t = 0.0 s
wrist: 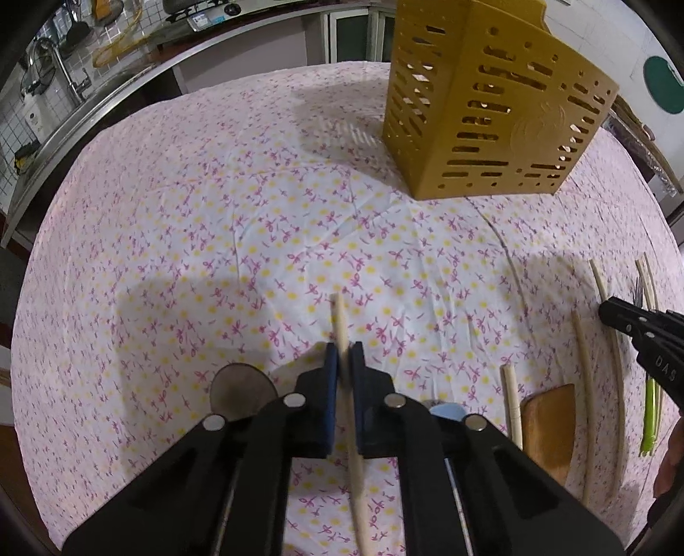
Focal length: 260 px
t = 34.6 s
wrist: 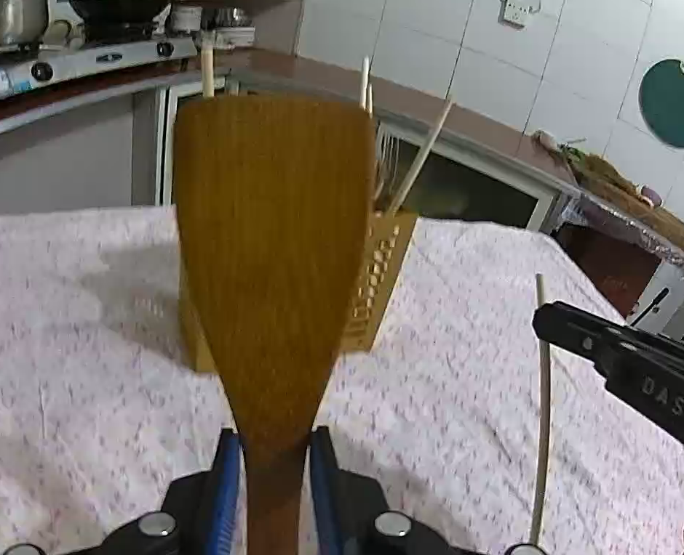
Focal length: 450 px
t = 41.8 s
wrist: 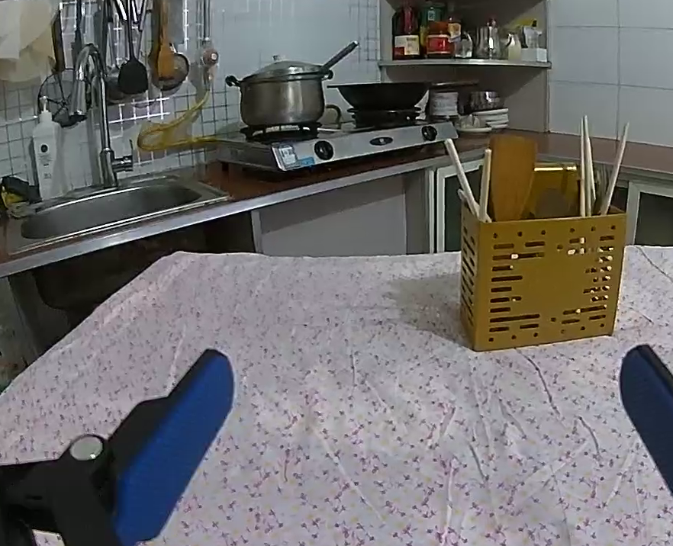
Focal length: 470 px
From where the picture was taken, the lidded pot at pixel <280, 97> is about 1193 millimeters away.
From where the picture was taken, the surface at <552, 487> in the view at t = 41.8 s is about 266 millimeters away.
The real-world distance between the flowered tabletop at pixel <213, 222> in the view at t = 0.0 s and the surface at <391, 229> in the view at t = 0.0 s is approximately 111 millimeters.
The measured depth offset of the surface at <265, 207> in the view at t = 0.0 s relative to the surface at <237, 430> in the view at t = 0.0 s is 95 millimeters.
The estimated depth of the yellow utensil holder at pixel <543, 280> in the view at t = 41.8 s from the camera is 402 millimeters.
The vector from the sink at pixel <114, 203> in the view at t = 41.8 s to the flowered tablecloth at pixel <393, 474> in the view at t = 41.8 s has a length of 998 millimeters.
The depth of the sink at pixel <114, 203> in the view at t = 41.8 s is 1057 millimeters.
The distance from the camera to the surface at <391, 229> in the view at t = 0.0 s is 150 millimeters.
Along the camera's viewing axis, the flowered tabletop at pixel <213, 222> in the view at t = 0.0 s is 151 millimeters out.
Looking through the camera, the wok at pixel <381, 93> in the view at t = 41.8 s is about 1428 millimeters away.
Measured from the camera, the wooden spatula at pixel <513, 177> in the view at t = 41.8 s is 426 millimeters away.
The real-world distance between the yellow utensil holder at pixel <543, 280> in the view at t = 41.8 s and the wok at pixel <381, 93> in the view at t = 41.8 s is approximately 1182 millimeters.
